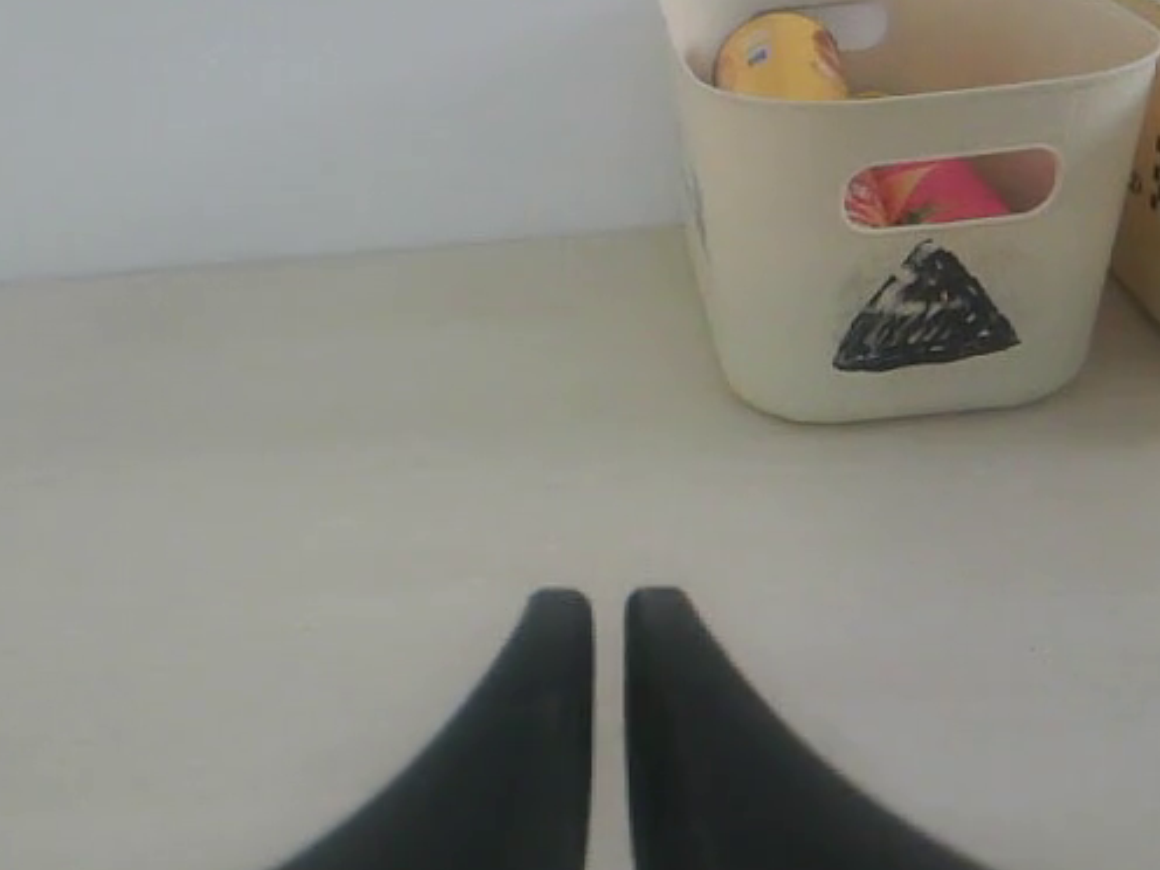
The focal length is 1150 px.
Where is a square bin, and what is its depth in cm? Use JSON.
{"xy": [957, 36], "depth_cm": 60.0}
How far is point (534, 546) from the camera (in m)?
0.44
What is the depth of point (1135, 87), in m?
0.40
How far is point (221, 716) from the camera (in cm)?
37.5
